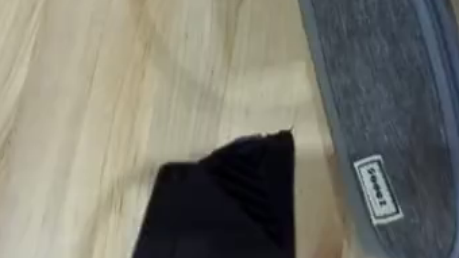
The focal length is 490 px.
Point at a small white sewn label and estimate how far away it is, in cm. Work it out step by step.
Position in the image: (385, 210)
Endpoints: (367, 158), (389, 222)
Size in pixels = √((389 − 367)² + (222 − 158)²) = 68 px
Real size ≈ 3.7 cm
Depth = focal length × real size / size in pixels = 490 × 3.7 / 68 = 26.7 cm
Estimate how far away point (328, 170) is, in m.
0.325
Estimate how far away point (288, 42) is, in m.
0.342
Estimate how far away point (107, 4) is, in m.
0.347
